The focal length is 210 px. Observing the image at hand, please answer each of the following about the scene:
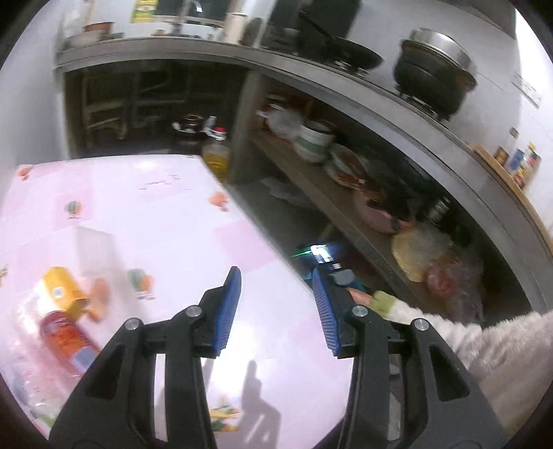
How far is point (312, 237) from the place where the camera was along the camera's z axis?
3.606 ft

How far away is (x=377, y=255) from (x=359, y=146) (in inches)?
26.07

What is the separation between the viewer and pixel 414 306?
0.52 metres

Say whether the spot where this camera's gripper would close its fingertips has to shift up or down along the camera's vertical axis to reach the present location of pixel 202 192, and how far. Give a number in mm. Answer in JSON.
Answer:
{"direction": "up", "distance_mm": 86}

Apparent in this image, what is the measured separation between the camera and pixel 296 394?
0.19m

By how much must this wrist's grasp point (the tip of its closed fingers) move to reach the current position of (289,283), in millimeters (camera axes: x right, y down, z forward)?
(18, 61, 179)

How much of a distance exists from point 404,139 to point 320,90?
1.054ft

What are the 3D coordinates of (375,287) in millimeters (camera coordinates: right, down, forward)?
(413, 290, 799)

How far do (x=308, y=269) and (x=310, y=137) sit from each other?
58.4 cm

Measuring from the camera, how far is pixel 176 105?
113.5 cm

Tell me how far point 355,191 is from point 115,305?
0.74 metres

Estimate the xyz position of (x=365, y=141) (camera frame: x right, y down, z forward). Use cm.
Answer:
(45.2, -40.6, 98.5)

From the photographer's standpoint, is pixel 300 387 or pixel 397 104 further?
pixel 397 104

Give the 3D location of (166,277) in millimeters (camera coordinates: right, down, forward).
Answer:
(-149, 77, 249)

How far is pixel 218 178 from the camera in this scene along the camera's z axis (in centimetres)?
112.3

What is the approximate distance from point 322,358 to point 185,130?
1.18 metres

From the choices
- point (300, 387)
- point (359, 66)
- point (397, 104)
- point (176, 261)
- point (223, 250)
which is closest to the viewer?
point (300, 387)

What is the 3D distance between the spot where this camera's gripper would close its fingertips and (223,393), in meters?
0.17

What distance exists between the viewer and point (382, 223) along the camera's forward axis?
63.7 centimetres

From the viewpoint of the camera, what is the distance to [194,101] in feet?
3.90

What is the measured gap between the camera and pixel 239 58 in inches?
32.26

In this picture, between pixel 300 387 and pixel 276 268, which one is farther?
pixel 276 268

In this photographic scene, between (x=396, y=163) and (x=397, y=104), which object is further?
(x=396, y=163)

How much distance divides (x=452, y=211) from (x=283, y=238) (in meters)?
0.80

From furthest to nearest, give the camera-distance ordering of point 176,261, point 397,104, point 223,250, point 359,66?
point 359,66 > point 397,104 > point 223,250 > point 176,261

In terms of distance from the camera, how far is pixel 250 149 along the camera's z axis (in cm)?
110.3

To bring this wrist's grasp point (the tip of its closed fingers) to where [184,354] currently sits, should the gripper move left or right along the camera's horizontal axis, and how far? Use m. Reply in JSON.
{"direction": "left", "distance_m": 0.030}
